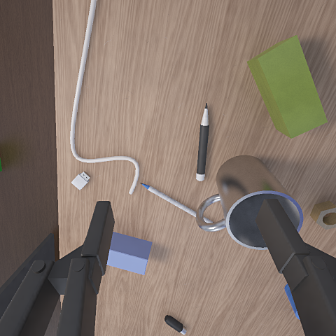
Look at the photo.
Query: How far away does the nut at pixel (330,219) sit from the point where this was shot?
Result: 30.4 centimeters.
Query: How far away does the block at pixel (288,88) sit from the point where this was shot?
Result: 21.1 centimeters.
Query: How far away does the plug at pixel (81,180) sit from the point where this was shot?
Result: 32.3 centimeters.
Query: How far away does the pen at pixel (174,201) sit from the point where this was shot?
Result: 32.1 centimeters.
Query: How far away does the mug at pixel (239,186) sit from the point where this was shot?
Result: 22.1 centimeters.
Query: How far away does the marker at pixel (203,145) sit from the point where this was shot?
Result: 27.7 centimeters.
